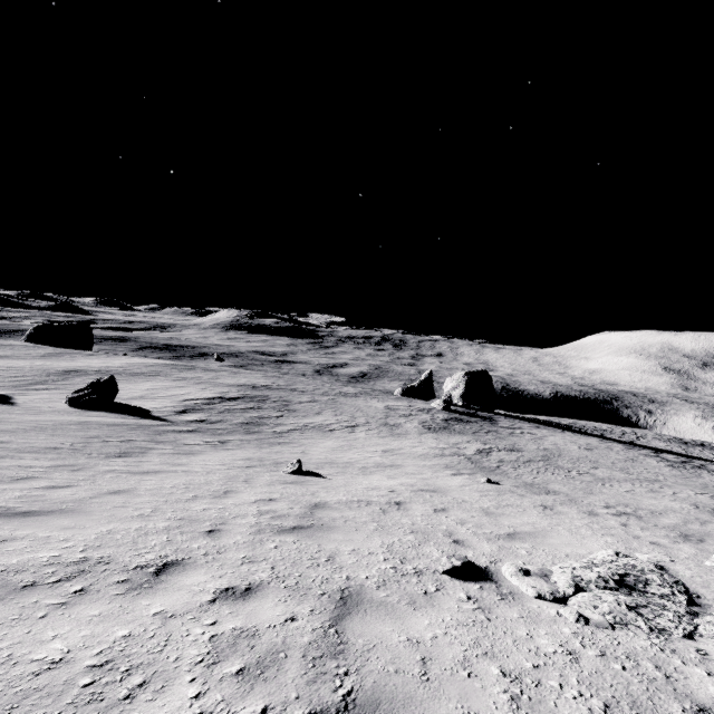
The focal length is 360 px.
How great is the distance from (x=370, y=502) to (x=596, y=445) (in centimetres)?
2756

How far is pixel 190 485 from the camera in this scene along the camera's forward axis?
8.51 meters

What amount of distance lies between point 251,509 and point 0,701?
5.05m

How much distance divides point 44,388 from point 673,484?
4331 cm

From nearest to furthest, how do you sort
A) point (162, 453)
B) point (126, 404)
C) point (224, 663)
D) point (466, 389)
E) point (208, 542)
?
point (224, 663) < point (208, 542) < point (162, 453) < point (126, 404) < point (466, 389)

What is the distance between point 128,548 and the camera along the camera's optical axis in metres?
4.63

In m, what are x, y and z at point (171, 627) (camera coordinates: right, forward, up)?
(-1.59, 3.05, -2.31)

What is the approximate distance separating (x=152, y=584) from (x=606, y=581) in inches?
209

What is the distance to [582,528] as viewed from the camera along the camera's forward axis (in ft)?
25.7

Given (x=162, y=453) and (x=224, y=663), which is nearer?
(x=224, y=663)

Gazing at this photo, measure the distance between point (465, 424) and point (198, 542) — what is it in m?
29.8

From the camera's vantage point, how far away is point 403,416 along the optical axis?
32562mm

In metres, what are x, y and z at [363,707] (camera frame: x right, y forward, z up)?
(0.04, 2.38, -2.33)

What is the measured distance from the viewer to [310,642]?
9.96 feet

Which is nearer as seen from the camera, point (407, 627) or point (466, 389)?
point (407, 627)

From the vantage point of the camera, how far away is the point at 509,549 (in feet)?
19.9

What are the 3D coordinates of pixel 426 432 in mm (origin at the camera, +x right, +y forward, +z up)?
(5121, 26219, -5531)

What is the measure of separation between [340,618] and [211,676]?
4.28 feet

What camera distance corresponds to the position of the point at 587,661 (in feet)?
10.2

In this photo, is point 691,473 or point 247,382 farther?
point 247,382

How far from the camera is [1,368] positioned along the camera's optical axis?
135 ft

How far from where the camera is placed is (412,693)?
8.38 feet

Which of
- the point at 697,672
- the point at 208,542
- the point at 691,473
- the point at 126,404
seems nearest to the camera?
the point at 697,672
